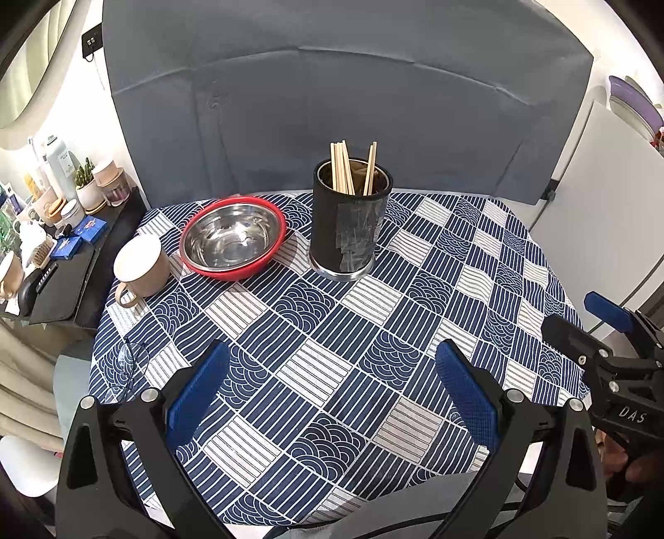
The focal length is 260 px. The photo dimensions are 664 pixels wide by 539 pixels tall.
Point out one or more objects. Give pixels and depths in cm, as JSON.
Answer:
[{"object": "holder", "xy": [351, 230], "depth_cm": 33.1}]

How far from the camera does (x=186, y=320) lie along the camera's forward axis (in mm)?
340

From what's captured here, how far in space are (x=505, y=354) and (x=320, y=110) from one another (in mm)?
542

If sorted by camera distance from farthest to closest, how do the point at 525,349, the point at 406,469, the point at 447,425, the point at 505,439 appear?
the point at 525,349 > the point at 447,425 > the point at 406,469 > the point at 505,439

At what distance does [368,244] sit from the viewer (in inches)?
14.37

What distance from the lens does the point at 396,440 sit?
0.26 metres

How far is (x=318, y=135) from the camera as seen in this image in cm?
44.6

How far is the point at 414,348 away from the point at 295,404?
0.18m

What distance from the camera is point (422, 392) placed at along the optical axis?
305 mm

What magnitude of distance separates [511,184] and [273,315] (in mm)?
733

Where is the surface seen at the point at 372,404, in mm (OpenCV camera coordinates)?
(54, 171, 293)

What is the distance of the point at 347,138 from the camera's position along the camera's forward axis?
0.46 metres

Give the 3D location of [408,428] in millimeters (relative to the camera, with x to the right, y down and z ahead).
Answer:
(100, 203, 273)

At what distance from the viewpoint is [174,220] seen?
47.7 centimetres

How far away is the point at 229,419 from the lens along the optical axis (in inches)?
10.33

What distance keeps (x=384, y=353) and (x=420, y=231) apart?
0.28m

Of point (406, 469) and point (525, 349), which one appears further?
point (525, 349)

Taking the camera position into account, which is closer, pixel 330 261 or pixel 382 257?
pixel 330 261
